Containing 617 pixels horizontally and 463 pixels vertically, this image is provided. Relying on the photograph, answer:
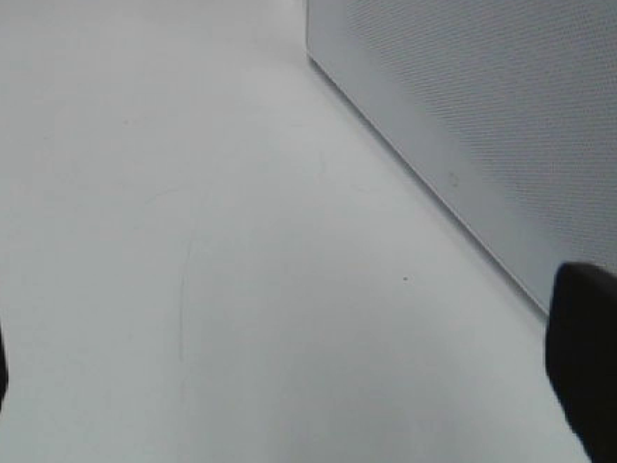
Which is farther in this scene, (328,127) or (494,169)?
(328,127)

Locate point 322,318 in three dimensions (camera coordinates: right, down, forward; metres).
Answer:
(0.008, 0.050, 0.410)

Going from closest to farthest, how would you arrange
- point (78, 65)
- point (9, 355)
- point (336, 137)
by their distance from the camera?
point (9, 355)
point (336, 137)
point (78, 65)

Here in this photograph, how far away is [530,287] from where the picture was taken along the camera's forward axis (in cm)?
41.0

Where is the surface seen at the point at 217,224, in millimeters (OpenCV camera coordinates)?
(-59, -5, 449)

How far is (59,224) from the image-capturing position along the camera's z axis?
1.463ft

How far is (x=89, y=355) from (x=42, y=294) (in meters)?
0.053

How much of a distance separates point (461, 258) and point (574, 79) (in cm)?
15.5

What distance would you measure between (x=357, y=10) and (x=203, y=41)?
16.8cm

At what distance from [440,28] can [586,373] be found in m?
0.294

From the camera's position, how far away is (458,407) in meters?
0.382

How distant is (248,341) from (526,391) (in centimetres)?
15.3

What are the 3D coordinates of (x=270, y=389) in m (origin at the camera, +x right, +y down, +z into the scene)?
(-0.021, 0.085, 0.384)

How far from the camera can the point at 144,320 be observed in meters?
0.407

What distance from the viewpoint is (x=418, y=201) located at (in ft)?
1.521

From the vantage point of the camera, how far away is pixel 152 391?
382 mm

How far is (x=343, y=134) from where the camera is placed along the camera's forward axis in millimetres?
500

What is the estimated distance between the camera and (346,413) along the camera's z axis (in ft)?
1.239

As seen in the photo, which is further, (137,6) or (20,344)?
(137,6)

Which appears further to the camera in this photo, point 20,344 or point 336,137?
point 336,137

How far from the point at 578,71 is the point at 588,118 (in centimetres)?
2.2

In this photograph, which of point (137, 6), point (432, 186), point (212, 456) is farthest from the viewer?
point (137, 6)

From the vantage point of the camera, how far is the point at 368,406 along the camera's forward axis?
380mm
